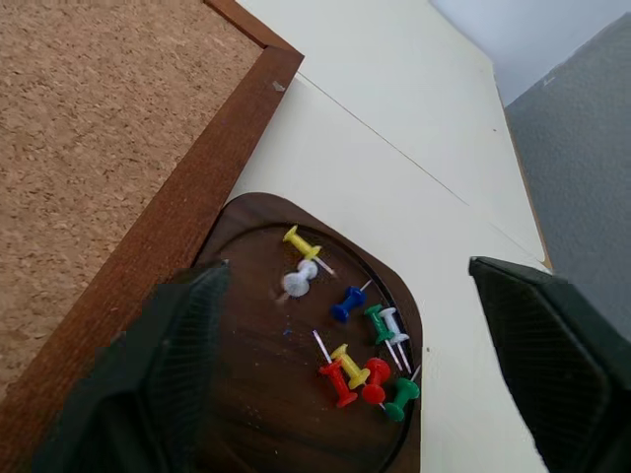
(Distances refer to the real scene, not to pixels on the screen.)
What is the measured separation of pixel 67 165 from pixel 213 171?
0.042 m

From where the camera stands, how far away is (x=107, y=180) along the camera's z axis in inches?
4.29

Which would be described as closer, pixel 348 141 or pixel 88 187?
pixel 88 187

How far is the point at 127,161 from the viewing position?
11.6 centimetres

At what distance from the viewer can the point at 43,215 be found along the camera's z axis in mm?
95

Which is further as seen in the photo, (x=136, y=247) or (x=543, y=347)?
(x=136, y=247)

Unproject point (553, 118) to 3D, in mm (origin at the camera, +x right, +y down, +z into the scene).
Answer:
(344, -167, 546)

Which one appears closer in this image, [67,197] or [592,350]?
[592,350]

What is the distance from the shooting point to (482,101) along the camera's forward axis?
44.1 cm

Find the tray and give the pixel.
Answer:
(256, 413)

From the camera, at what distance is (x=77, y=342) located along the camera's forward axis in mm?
82

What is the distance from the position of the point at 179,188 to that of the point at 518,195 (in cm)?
34.0

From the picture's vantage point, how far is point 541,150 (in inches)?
21.39

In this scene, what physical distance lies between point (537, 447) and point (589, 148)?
54.5 centimetres

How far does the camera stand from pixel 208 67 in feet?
0.523

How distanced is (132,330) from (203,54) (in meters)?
0.133

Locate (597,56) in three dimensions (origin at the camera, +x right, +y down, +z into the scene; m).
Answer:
(0.392, -0.246, 0.526)

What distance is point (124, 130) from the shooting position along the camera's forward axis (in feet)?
0.396
